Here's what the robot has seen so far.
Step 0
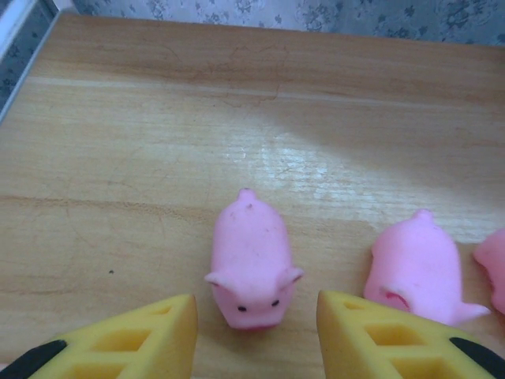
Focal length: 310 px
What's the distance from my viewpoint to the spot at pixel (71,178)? about 5.6in
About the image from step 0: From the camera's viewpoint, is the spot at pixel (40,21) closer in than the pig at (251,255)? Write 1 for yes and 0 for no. 0
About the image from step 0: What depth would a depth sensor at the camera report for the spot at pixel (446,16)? about 15.3in
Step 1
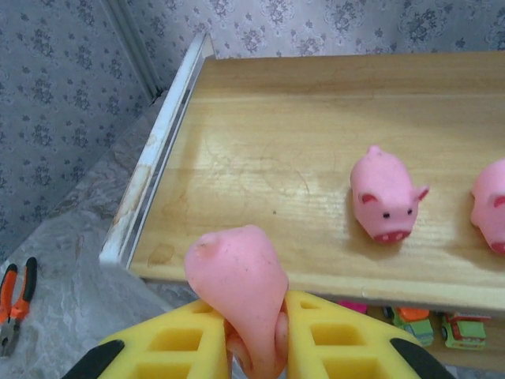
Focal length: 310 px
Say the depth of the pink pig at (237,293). about 2.8in
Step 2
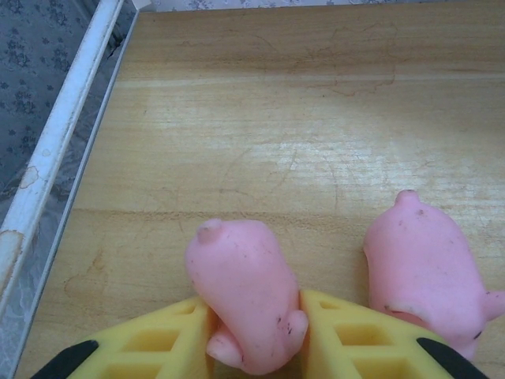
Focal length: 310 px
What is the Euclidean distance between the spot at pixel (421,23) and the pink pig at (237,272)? about 6.3in
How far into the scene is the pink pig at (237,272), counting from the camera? about 2.9in
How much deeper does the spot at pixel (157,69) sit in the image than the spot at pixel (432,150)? about 1.4in
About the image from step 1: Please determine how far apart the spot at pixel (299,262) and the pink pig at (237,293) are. about 3.6in
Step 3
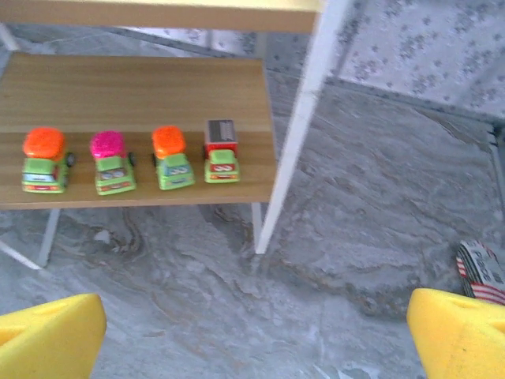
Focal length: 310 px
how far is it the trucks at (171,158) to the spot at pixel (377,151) about 15.8in
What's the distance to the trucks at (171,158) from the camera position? about 10.3in
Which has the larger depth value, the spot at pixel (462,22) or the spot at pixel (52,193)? the spot at pixel (462,22)
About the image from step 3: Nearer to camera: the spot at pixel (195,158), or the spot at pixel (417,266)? the spot at pixel (195,158)
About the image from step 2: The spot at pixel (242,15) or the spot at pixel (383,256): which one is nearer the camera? the spot at pixel (383,256)
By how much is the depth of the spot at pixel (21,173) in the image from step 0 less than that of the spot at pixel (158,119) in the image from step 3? 6.9in
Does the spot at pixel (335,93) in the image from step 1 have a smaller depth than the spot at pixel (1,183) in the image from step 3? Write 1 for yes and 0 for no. 1
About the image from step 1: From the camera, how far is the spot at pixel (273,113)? about 8.8in
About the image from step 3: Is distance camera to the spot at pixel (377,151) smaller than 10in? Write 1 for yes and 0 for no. 0
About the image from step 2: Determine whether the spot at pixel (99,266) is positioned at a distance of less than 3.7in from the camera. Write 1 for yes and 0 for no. 0
